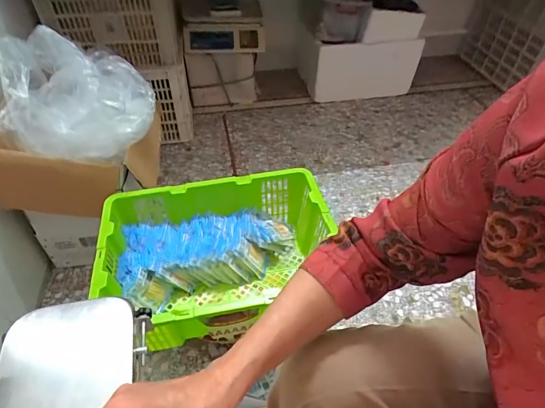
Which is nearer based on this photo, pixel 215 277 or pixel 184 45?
pixel 215 277

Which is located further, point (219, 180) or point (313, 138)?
point (313, 138)

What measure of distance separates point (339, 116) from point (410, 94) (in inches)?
18.76

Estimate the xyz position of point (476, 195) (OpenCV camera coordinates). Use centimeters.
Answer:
(14.5, -0.6, 26.2)

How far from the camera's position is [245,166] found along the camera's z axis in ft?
4.82

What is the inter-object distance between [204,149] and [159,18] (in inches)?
21.75

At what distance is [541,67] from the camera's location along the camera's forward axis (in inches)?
8.82

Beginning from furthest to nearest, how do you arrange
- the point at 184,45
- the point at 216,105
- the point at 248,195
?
1. the point at 216,105
2. the point at 184,45
3. the point at 248,195

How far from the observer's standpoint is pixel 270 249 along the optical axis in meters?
0.87

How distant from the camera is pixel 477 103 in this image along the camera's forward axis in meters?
1.85

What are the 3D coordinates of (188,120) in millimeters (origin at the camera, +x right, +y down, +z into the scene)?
(-363, -362, 1583)

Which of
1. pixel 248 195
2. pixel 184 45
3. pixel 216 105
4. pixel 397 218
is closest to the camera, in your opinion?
pixel 397 218

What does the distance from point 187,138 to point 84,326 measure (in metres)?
1.24

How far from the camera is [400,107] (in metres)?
1.89

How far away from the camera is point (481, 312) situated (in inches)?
11.16

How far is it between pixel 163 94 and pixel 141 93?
1.586ft

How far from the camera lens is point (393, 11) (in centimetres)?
147.1

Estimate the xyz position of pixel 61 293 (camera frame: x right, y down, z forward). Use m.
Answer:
(-0.583, 0.246, 0.979)

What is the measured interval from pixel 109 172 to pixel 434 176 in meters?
0.73

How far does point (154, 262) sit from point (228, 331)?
0.22 meters

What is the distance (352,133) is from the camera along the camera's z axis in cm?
169.2

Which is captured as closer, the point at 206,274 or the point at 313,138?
the point at 206,274

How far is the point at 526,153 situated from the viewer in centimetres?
20.8
